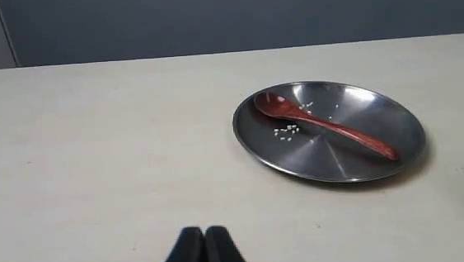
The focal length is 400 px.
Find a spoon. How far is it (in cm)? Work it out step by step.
Location: (272, 105)
Endpoints: (254, 98), (397, 152)
Size in pixels = sqrt((397 - 254)^2 + (152 - 98)^2) = 153 px
Real size ≈ 17.4 cm
Distance from the camera = focal length * real size / size in pixels = 400 * 17.4 / 153 = 45.5 cm
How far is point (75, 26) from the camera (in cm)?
94.0
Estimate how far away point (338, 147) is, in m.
0.44
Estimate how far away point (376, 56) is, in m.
0.64
